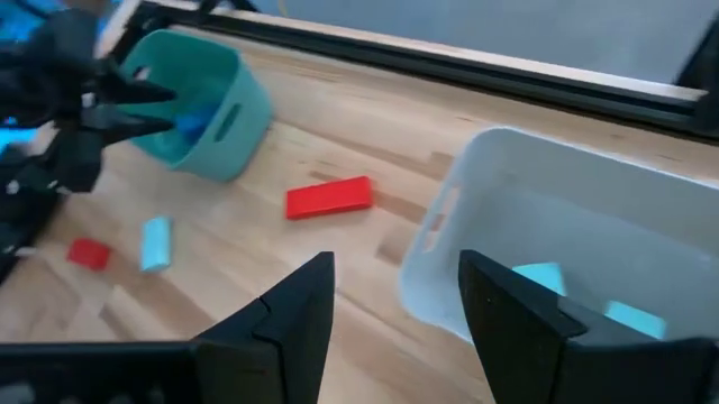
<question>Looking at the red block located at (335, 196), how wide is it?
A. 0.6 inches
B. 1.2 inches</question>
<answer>B</answer>
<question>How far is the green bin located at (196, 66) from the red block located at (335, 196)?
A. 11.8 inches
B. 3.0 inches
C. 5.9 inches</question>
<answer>A</answer>
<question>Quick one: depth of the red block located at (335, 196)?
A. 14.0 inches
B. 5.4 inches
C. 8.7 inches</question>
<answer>A</answer>
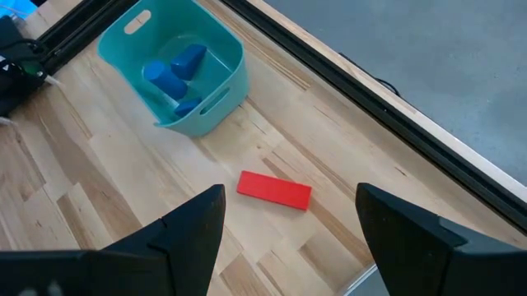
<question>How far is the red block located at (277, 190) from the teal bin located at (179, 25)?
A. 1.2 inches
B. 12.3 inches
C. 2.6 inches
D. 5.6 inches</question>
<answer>B</answer>
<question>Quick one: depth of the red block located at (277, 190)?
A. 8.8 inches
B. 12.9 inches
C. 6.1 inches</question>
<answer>B</answer>
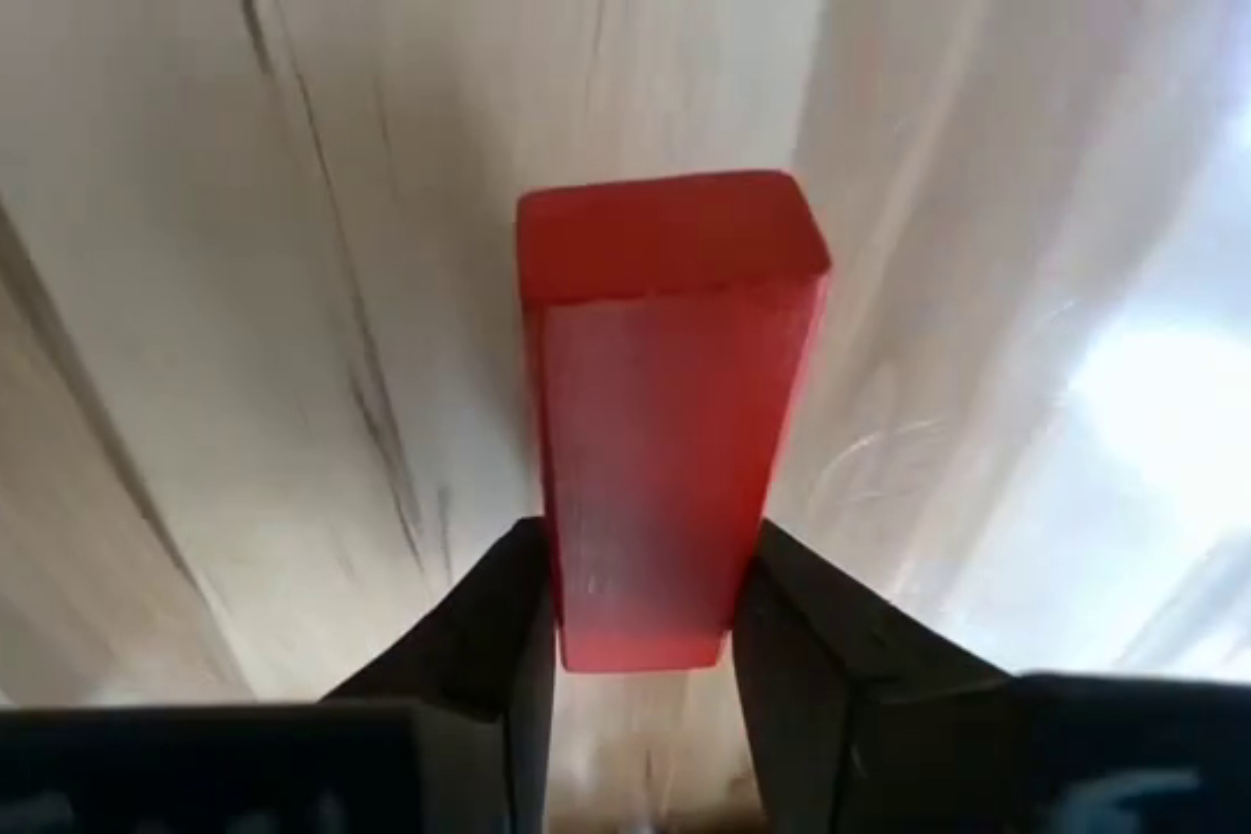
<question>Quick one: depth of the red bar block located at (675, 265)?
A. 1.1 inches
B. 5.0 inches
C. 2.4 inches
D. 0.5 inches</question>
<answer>C</answer>
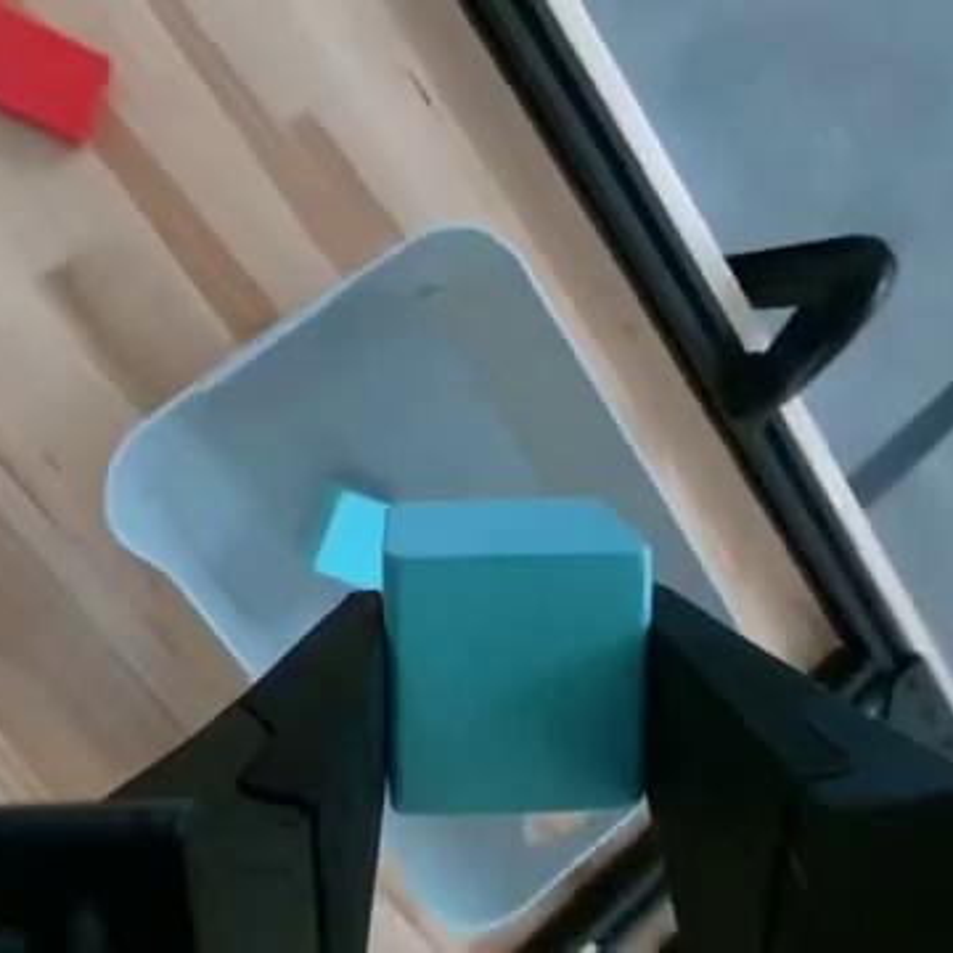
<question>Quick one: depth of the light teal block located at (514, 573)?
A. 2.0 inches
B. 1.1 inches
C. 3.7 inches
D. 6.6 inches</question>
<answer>C</answer>
